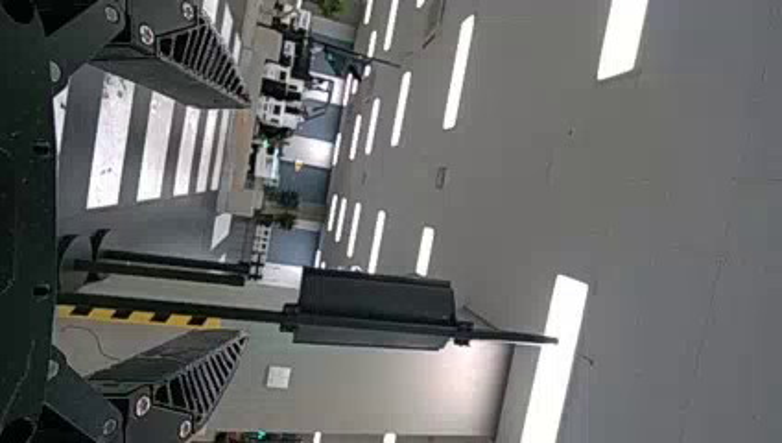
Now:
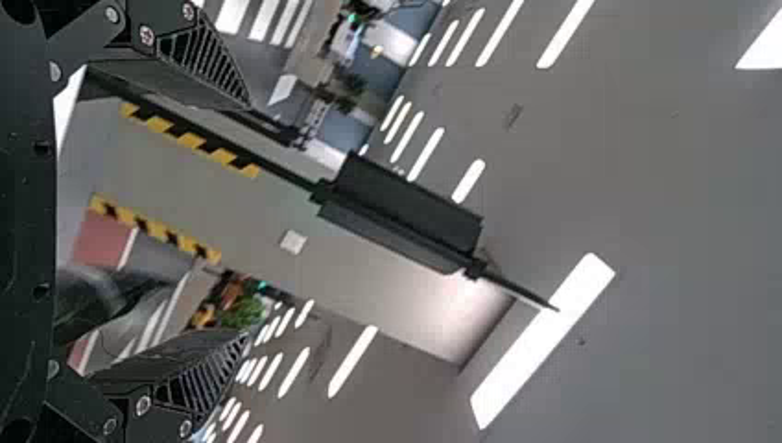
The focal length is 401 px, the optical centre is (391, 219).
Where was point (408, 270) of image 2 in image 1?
[401, 360]
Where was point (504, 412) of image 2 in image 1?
out of view
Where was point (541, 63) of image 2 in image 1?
[446, 125]
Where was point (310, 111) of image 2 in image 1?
[255, 238]
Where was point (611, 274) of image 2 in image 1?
[585, 287]
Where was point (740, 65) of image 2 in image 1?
[601, 76]
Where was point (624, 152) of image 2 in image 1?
[546, 176]
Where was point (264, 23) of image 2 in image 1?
[185, 176]
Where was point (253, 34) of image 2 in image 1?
[177, 190]
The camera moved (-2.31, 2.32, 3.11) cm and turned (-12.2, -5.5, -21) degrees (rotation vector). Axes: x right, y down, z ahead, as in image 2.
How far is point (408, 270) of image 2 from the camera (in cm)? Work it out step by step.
In image 1: (401, 360)
Lens distortion: small
With the camera's turn undone = (401, 360) rotated by (12.2, 5.5, 21) degrees = (404, 273)
Disparity in x = 404 - 408 = -4 px, too small to triangulate
Depth by eye ≈ 258.6 cm
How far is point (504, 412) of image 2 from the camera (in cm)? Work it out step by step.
In image 1: out of view, so can't triangulate
Depth by eye ≈ 236.5 cm
